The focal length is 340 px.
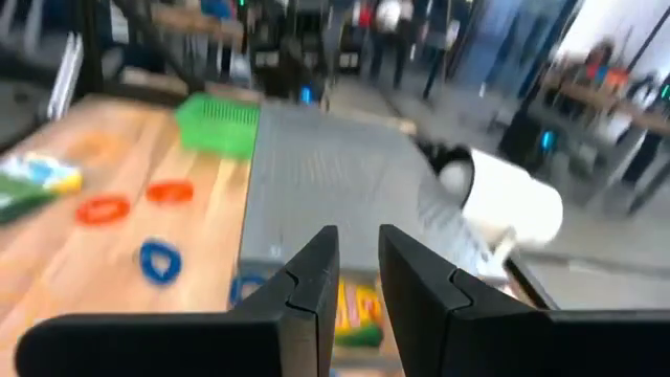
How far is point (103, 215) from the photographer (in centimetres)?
40.7

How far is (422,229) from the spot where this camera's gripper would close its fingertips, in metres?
0.211

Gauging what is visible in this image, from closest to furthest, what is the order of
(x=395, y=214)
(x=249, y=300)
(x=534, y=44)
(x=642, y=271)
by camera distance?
1. (x=249, y=300)
2. (x=395, y=214)
3. (x=642, y=271)
4. (x=534, y=44)

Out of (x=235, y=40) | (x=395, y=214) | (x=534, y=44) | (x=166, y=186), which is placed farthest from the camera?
(x=534, y=44)

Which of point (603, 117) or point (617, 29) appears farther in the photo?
point (617, 29)

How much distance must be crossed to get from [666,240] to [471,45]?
2.857 meters

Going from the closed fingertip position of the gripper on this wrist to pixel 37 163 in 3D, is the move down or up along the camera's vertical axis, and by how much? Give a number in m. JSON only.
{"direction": "up", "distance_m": 0.046}

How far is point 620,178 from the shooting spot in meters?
3.114

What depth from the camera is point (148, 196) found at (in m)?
0.457

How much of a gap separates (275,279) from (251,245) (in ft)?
0.576

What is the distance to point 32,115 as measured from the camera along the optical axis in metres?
0.551

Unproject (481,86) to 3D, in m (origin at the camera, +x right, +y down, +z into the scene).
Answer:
(1.956, -1.322, 4.492)

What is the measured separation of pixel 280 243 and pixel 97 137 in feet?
1.541

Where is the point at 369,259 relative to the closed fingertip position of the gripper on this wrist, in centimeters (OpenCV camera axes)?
(1.6, 3.6, 14.8)

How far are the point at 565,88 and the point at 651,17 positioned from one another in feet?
3.897

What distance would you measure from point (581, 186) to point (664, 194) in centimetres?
107.3

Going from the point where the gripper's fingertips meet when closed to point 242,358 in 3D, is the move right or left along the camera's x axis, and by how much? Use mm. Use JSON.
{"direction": "left", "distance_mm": 20}

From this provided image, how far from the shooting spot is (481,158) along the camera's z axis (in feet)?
1.313

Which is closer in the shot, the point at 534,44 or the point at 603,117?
the point at 603,117

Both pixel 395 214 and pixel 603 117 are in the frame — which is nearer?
pixel 395 214

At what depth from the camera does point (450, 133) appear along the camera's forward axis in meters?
3.774

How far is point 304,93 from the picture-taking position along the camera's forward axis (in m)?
0.545

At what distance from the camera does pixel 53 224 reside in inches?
14.92

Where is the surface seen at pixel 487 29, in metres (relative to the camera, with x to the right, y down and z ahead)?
(1.893, -1.923, 4.155)

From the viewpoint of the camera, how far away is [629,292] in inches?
82.97

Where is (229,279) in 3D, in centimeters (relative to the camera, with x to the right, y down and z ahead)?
(-11.6, 10.4, 37.9)

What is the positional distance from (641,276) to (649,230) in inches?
35.91
